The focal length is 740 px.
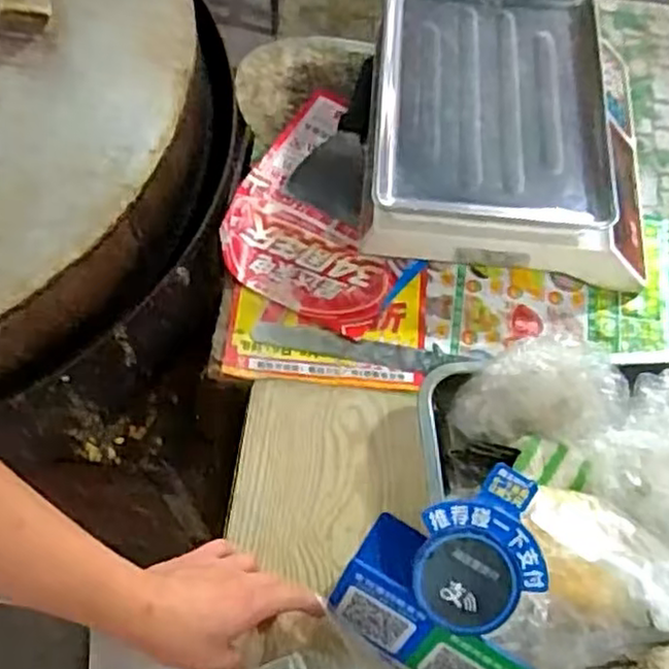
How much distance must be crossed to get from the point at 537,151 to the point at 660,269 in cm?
20.3

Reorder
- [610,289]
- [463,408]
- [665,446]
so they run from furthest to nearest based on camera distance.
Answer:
[610,289] → [463,408] → [665,446]

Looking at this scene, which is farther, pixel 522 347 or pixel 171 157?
pixel 171 157

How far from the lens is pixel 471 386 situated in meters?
0.701

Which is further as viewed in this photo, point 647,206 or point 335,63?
point 335,63

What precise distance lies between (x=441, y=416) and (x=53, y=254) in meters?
0.391

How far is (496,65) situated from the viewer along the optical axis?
868mm

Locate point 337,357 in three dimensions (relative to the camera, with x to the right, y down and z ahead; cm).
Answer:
(0.4, 2.6, 77.6)

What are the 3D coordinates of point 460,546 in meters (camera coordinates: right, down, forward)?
(0.093, 0.157, 0.531)

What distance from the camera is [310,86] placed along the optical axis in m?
0.973

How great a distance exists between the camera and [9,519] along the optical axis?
1.370 feet

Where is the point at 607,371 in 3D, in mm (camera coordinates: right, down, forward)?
(240, 34, 644)

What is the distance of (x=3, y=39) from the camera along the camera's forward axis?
2.307 ft

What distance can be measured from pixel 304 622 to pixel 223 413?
0.988ft

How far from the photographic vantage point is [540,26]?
89.9cm

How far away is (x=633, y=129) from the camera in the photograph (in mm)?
948

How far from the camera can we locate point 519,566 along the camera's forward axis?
0.523m

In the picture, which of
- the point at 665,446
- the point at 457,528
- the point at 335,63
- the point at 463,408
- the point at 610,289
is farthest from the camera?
the point at 335,63

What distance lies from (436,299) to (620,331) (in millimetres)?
205

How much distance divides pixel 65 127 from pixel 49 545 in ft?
1.380

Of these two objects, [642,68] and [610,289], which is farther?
[642,68]

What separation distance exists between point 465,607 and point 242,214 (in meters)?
0.507

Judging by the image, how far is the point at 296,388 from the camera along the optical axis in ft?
2.462
